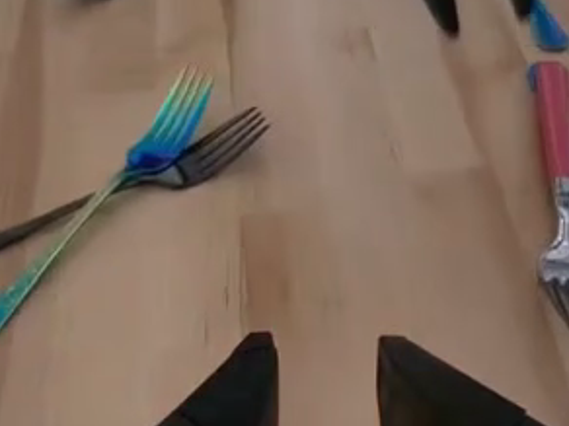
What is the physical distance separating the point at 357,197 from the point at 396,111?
2.72 inches

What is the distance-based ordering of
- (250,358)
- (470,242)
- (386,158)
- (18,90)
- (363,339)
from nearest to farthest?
(250,358) → (363,339) → (470,242) → (386,158) → (18,90)

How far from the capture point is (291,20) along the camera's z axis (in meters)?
0.427

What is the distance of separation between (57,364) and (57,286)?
0.042 meters

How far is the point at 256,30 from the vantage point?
422 millimetres

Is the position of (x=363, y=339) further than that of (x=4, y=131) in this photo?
No

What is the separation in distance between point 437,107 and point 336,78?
6.4cm

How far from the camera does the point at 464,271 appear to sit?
1.008 feet

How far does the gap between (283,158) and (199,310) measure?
103 millimetres

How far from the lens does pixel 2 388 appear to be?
0.274m

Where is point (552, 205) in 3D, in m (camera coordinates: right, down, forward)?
(0.141, -0.004, 0.332)

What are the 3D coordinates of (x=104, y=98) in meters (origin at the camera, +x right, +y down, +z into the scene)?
(-0.109, -0.069, 0.387)

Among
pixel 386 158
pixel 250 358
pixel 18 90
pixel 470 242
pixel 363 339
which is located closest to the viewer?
pixel 250 358

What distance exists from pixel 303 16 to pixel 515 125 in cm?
15.8

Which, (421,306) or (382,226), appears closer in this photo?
(421,306)

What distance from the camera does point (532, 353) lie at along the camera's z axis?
0.920 ft

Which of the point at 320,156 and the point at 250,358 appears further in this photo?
the point at 320,156

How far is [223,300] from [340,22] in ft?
0.721

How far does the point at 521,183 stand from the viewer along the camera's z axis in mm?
340

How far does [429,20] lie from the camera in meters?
0.426

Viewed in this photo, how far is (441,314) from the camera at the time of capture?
11.54 inches

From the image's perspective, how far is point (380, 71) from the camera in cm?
39.6

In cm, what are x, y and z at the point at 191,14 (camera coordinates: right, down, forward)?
(-6.2, -13.3, 43.4)
